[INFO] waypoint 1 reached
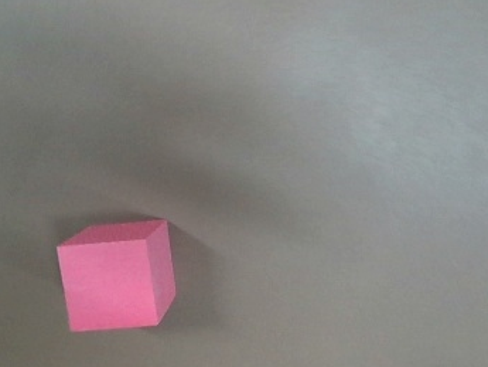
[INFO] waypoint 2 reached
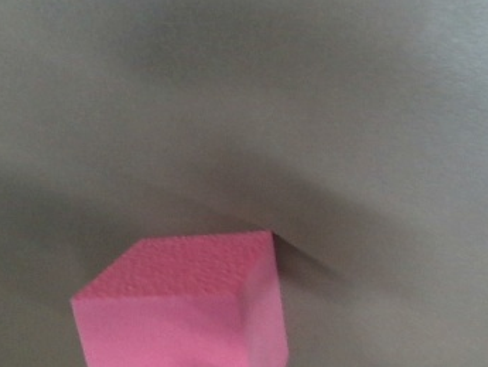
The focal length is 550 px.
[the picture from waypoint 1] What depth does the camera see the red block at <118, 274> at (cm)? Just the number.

34.6

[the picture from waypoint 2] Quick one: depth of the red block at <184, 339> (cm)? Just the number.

18.0

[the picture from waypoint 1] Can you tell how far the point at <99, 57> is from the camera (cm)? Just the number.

39.0

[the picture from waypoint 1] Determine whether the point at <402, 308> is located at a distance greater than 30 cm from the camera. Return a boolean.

true

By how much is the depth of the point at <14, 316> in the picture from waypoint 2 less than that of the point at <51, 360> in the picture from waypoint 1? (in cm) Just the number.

15.6

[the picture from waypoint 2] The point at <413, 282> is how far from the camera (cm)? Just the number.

22.1

